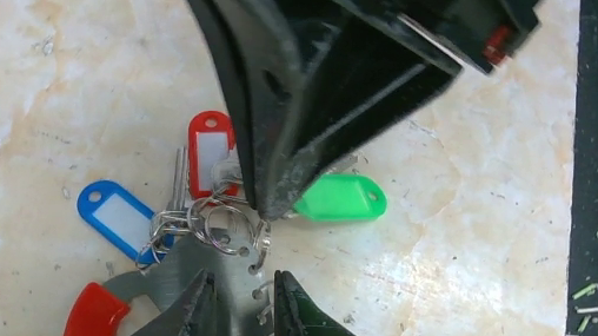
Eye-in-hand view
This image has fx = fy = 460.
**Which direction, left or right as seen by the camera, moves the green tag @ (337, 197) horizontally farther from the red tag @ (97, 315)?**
Right.

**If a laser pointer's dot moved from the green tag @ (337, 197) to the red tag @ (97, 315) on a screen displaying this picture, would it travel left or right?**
Left.

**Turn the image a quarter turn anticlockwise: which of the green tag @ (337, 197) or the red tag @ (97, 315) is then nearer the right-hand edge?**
The red tag.

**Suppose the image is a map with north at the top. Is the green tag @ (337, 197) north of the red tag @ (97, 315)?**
Yes.

